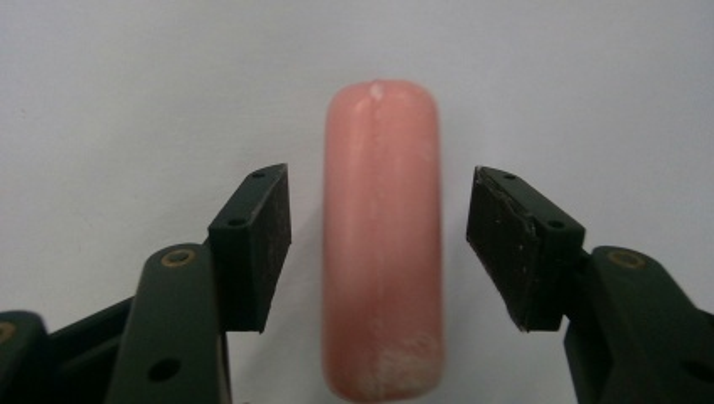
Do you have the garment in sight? no
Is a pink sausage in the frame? yes
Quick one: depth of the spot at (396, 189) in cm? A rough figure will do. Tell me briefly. Approximately 8 cm.
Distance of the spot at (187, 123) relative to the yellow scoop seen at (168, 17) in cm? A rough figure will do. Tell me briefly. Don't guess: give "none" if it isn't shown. none
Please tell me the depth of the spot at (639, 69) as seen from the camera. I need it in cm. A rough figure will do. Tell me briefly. 15 cm or so.
